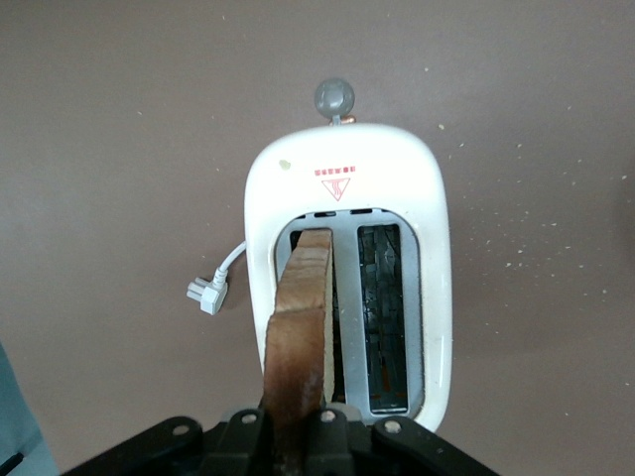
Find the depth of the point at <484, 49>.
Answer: 35.2 centimetres.
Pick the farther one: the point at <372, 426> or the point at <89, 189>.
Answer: The point at <89, 189>.
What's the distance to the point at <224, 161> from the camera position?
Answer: 39.1 centimetres.
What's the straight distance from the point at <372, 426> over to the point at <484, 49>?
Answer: 36.0 centimetres.
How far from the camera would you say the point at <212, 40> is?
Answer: 36.9 centimetres.
